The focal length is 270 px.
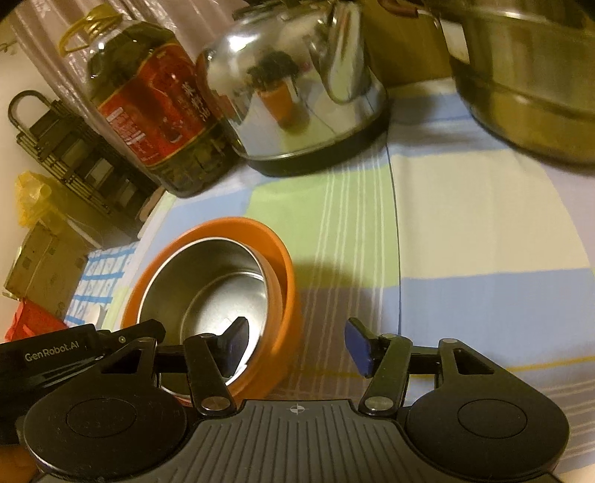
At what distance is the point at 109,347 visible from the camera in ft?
0.422

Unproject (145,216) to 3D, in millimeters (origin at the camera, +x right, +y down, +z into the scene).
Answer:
(-1066, -265, 1825)

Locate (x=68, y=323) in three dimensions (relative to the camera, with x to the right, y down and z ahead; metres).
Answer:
(-1.109, 0.350, 1.018)

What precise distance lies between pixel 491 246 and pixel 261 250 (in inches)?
6.84

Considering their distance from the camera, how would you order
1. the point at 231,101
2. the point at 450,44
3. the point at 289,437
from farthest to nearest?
the point at 231,101, the point at 450,44, the point at 289,437

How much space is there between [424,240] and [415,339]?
83 mm

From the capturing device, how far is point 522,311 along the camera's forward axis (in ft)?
0.456

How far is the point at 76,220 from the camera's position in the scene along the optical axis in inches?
59.21

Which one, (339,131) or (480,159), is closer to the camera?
(480,159)

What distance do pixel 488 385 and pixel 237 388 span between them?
0.096 meters

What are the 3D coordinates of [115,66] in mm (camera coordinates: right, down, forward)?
(-228, -241, 243)

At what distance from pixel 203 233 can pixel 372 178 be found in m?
0.186

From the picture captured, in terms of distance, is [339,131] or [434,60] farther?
[434,60]

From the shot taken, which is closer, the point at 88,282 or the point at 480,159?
the point at 480,159

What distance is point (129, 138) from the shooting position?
1.070 feet

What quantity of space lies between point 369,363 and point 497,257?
0.506 feet

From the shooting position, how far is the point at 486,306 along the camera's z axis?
0.155m

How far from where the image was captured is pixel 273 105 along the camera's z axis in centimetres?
27.3

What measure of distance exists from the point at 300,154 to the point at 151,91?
0.219m

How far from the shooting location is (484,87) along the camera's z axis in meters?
0.186

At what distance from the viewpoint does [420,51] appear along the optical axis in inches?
12.35

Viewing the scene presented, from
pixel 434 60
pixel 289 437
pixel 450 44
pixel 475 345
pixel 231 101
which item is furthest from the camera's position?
pixel 434 60

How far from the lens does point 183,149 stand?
0.357 meters
